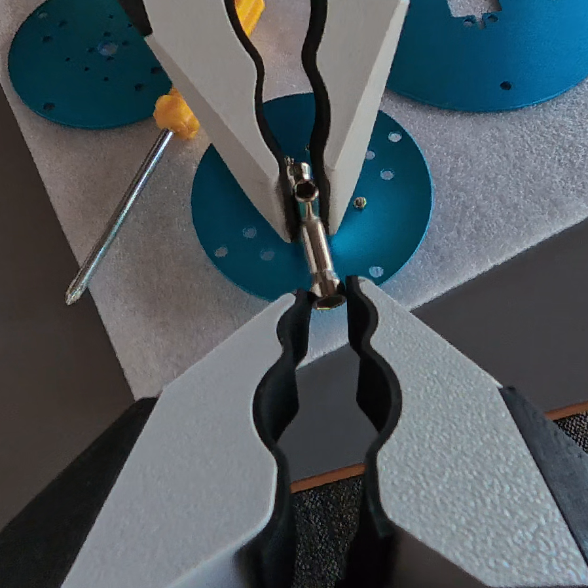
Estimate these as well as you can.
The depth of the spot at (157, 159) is 19.8 cm.
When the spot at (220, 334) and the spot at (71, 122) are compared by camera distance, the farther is the spot at (71, 122).
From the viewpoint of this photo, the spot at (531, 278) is 17.8 cm away.
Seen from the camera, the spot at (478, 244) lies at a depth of 18.2 cm.
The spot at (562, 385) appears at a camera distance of 16.1 cm.
